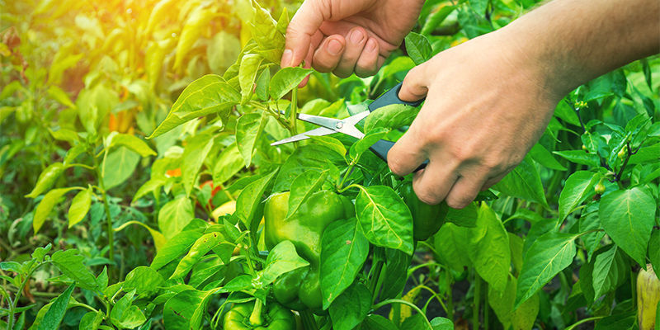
The actual length of the green bell pepper at pixel (304, 242) is close to 85 mm.
In this image, the depth of the green bell pepper at pixel (304, 242) is roughly 541 mm.
The green leaf at pixel (341, 259) appears at a camera distance of 513 mm.
